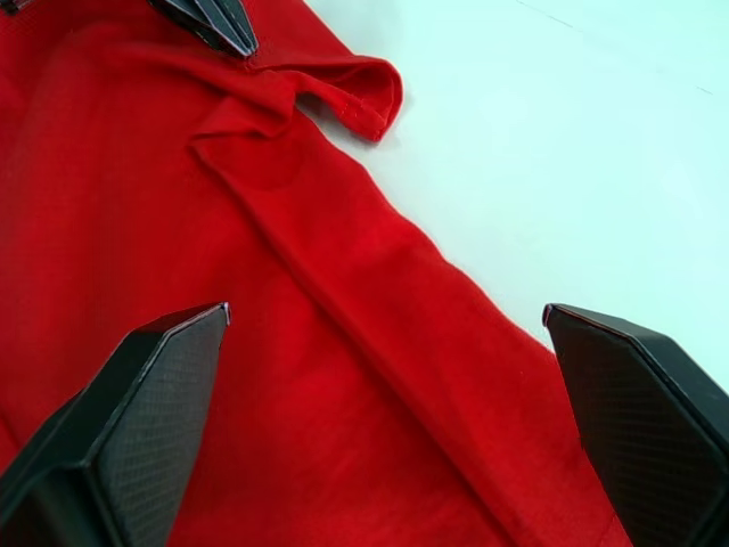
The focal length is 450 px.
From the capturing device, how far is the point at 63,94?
0.195 metres

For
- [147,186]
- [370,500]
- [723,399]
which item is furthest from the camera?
[147,186]

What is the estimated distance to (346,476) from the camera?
12.4 centimetres

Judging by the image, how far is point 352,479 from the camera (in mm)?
124

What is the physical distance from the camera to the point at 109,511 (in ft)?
0.183

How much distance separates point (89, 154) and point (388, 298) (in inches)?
5.44

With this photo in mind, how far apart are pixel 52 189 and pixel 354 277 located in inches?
4.87

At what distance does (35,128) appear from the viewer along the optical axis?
185 mm

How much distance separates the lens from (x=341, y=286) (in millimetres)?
156

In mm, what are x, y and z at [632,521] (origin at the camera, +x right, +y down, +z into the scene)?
(43, 40, 70)

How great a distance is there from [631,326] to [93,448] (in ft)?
0.278

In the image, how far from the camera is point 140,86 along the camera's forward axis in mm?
202

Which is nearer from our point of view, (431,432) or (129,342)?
(129,342)

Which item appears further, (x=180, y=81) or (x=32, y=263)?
(x=180, y=81)

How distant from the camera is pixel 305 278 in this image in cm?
15.6

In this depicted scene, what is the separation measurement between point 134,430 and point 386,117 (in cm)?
18.8

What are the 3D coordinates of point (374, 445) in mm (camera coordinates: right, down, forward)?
(3, 50, 130)

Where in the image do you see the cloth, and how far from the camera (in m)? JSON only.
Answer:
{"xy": [342, 343], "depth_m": 0.148}
